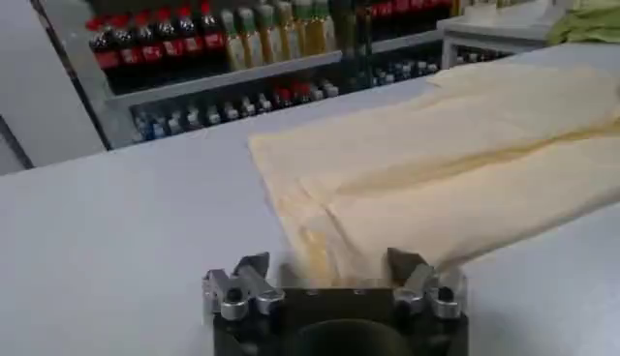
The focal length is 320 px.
**Quick sanity check: pixel 424,154 more than 800 mm out from the camera?**
nope

**Please report the distance between the lens and the T-shirt near 436,164. Give it in mm.**
333 mm

**Figure out whether pixel 140,100 or pixel 7,153 is nearer the camera.**
pixel 140,100

**Let me know the depth of pixel 29,298. Give it in mm.**
247 mm

**What's the z-distance of pixel 19,136 from the camera (mm)?**
1617 mm

**What's the z-distance of pixel 562,303 from the camera (mm)?**
186 mm

**Checking: how far is the T-shirt near 436,164 from pixel 140,100 (mm)?**
1132 mm

**Give the 3D distance separating pixel 198,324 and pixel 562,303. Give it in mm.**
223 mm

